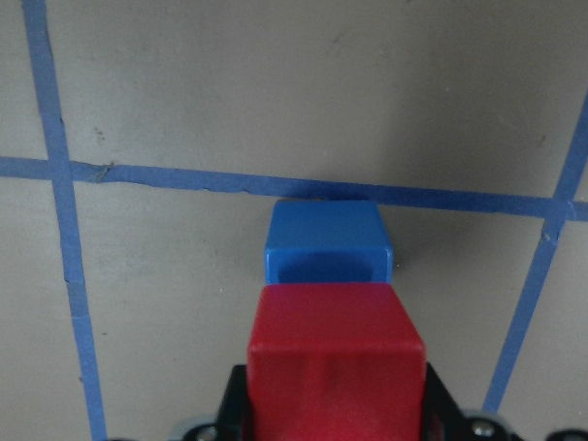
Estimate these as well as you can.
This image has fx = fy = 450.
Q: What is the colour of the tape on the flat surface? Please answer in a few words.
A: Blue
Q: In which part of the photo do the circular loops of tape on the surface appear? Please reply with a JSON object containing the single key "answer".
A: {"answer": "The tape does not form circular loops; it is laid in straight lines that cross one another."}
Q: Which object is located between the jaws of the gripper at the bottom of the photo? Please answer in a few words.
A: A red block
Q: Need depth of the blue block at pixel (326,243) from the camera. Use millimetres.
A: 173 mm
